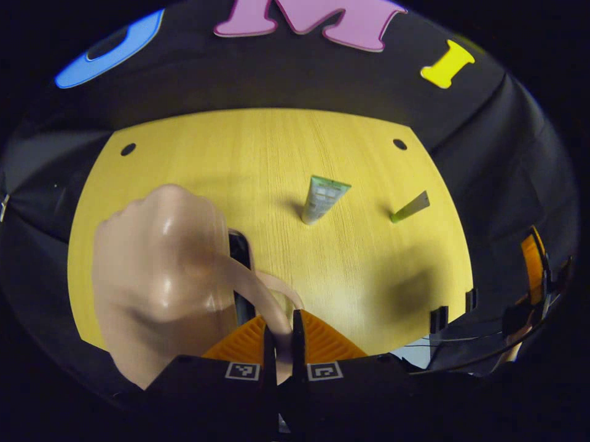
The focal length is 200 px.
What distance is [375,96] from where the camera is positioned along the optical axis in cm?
43.4

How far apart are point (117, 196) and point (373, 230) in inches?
23.33

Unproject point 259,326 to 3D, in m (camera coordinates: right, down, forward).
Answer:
(-0.023, 0.082, 0.114)

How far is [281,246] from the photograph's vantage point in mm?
349

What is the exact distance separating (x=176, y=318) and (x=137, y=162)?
45.7cm

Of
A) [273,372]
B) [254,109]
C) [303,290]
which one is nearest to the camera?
[273,372]

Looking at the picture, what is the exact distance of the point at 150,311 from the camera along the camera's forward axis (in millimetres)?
107

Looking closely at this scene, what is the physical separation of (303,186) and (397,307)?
1.173ft

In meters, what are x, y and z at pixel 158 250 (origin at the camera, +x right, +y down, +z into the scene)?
(-0.103, 0.025, 0.121)

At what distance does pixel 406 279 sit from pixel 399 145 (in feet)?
1.45

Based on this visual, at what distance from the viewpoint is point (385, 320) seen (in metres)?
0.33

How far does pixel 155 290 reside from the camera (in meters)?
0.11

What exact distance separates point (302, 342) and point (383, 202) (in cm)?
40.4

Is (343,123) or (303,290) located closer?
(303,290)

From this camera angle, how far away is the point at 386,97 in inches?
16.78

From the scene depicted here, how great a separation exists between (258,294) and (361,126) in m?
0.58

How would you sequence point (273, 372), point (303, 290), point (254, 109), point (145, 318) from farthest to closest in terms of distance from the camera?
point (254, 109) > point (303, 290) > point (145, 318) > point (273, 372)

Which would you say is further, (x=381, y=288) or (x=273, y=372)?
(x=381, y=288)

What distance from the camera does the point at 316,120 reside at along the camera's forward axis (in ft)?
1.56

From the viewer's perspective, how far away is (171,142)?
1.266 ft

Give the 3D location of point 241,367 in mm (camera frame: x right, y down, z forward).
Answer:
(-23, 75, 63)

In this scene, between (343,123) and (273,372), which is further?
(343,123)

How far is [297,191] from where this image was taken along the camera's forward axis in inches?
15.37
